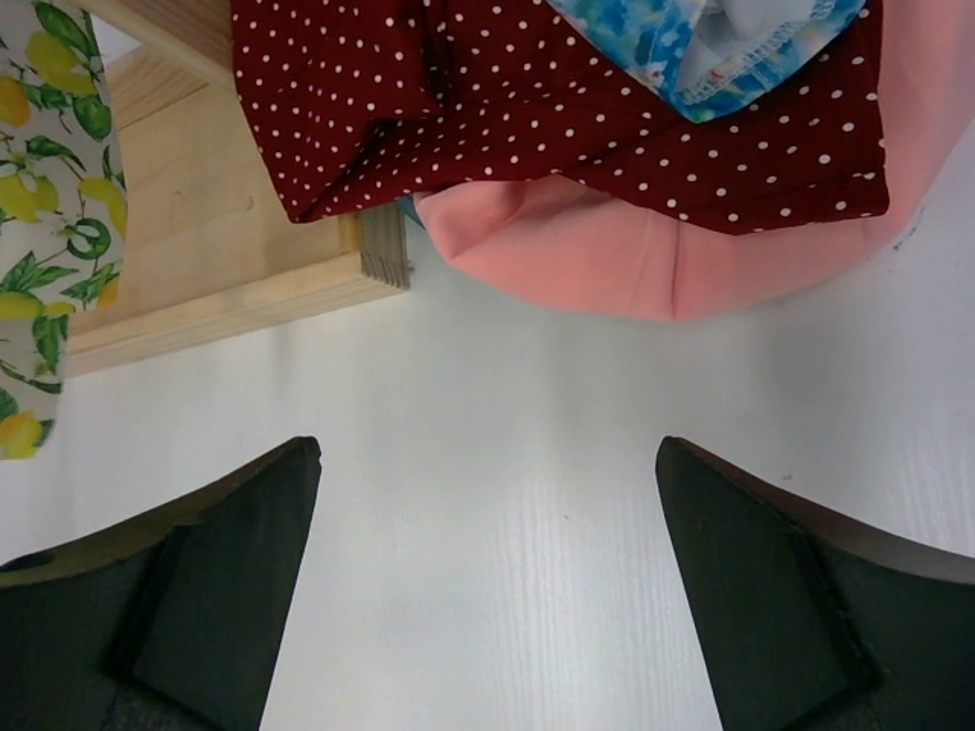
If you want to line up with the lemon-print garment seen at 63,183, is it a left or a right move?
Left.
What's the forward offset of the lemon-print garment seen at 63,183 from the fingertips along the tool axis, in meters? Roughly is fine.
0.13 meters.
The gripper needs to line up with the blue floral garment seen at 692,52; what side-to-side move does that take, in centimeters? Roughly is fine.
Right 7 centimeters.
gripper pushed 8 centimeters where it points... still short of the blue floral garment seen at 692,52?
Yes.
